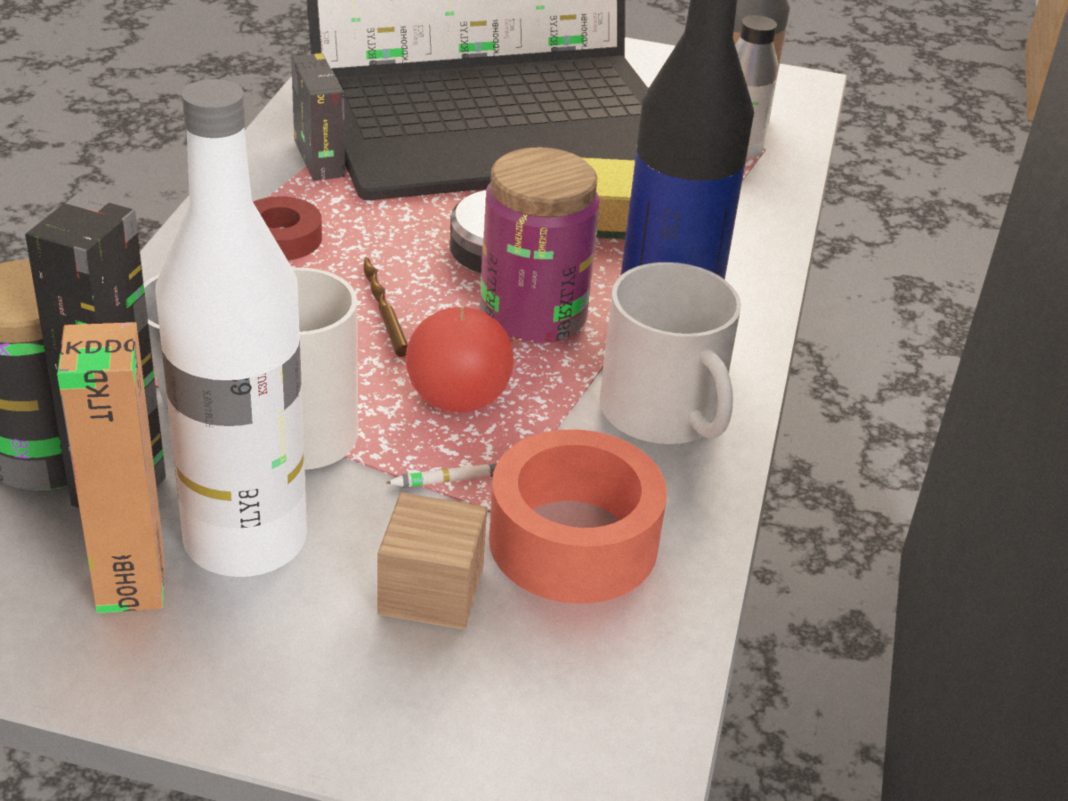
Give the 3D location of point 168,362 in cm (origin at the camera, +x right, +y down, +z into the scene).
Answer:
(-20.0, -2.1, 82.1)

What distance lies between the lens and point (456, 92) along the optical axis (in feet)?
4.53

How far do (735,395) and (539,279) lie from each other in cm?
16.3

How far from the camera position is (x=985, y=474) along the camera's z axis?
1320mm

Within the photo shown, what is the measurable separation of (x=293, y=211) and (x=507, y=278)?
0.22 meters

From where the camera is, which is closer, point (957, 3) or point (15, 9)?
point (15, 9)

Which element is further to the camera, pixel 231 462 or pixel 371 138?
pixel 371 138

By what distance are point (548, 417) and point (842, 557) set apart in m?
0.91

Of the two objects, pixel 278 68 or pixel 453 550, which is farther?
pixel 278 68

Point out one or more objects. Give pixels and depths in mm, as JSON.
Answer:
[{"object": "bottle", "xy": [231, 356], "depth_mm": 800}]

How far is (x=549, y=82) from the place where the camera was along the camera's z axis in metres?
1.41

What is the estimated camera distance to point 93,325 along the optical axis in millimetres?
795

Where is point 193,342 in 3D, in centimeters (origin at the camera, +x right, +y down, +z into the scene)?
(-18.1, -3.1, 79.6)

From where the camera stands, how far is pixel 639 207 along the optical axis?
3.419 feet

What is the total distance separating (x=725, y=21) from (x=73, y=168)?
173.0 centimetres

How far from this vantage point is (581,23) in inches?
56.71

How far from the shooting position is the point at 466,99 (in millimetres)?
1372

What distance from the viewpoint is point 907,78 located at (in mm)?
2917
